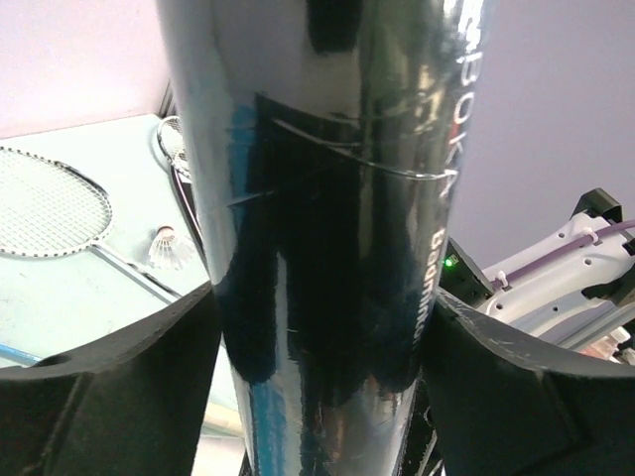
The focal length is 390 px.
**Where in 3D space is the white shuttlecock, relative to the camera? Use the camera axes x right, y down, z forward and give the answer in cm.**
-23.5, 1.8, 60.8

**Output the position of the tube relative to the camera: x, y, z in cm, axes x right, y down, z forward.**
0.1, -2.0, 5.8

